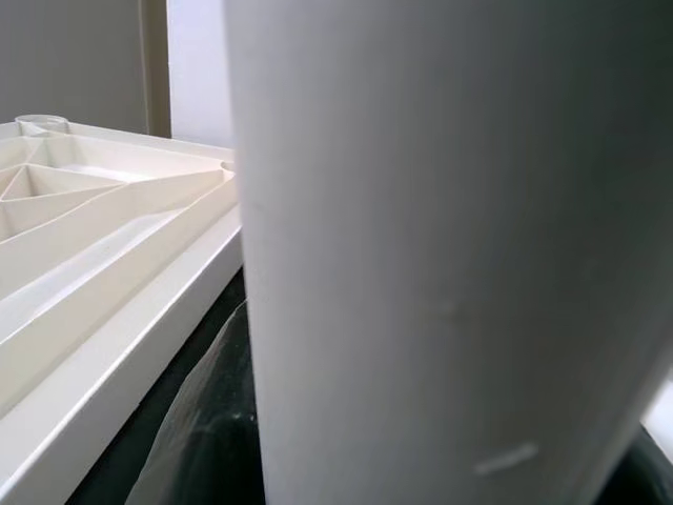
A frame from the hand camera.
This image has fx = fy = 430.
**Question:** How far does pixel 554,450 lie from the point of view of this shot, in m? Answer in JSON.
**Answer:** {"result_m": 0.061}

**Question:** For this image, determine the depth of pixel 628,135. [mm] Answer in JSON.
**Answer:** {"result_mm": 44}

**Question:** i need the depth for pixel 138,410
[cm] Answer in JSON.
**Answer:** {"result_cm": 18.2}

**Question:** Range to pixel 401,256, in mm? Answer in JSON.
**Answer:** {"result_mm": 51}

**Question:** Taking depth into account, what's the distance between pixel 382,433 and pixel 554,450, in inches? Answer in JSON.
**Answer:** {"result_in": 1.0}

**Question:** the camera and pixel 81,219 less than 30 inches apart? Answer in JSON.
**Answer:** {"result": true}

